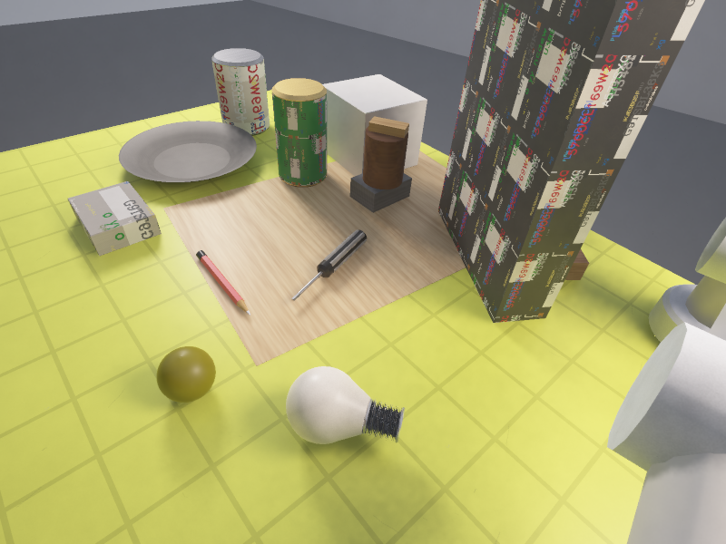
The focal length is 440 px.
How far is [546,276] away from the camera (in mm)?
393

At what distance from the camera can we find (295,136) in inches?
21.13

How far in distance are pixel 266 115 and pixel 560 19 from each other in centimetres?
49.5

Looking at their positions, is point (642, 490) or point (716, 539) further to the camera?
point (642, 490)

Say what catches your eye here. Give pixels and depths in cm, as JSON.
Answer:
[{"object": "bulb", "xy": [337, 408], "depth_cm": 29.8}, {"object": "plate", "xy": [187, 151], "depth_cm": 63.7}, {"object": "ball", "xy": [186, 374], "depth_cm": 32.3}, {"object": "screwdriver", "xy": [337, 257], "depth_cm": 46.0}]

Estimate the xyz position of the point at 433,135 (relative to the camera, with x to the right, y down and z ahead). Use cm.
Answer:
(39.6, -76.9, 247.5)

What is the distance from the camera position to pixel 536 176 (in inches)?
13.16

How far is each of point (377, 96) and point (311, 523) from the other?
19.64 inches

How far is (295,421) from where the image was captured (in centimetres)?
30.3

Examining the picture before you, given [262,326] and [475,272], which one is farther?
[475,272]

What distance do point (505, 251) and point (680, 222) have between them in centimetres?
203.2

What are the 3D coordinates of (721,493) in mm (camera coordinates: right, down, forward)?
(122, 75, 149)

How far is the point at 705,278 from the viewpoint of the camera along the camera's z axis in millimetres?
389

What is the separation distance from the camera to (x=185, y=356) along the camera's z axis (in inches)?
12.95

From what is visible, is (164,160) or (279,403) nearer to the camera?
(279,403)

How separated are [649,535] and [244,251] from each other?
420mm

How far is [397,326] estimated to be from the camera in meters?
0.42

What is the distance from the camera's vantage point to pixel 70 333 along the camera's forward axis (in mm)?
392
